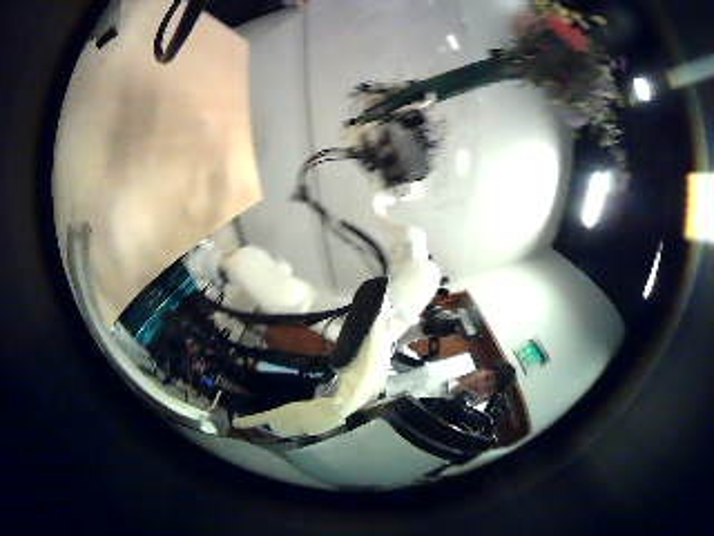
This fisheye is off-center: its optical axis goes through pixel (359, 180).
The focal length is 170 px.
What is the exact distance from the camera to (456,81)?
20.7cm

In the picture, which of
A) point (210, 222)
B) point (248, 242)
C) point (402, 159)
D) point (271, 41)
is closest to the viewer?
point (402, 159)

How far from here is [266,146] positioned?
111.3cm

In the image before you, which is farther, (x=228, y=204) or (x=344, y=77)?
(x=344, y=77)

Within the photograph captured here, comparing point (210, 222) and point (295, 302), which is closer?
point (295, 302)

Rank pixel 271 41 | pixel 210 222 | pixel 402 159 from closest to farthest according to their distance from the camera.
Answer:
1. pixel 402 159
2. pixel 210 222
3. pixel 271 41

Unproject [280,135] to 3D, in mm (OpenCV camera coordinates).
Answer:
(-558, -325, 1098)

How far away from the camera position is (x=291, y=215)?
4.101ft

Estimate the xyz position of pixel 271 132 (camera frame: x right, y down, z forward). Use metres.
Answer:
(-0.628, -0.344, 1.091)

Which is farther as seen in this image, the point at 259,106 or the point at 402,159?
the point at 259,106

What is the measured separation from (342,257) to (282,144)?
1025 millimetres

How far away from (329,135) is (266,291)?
994 millimetres

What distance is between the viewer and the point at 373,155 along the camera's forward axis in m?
0.243

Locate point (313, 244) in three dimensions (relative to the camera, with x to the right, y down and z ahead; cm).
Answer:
(-38.0, 52.1, 132.0)

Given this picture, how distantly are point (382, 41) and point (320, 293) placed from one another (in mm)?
1387

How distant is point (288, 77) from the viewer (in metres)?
1.003

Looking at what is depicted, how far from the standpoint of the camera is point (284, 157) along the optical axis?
44.79 inches

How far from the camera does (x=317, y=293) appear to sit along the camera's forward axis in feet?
1.026

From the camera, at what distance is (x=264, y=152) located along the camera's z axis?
1124 mm

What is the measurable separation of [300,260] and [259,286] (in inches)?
49.10

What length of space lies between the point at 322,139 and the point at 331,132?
2.99 inches

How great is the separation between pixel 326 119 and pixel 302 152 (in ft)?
0.938

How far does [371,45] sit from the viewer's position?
37.74 inches
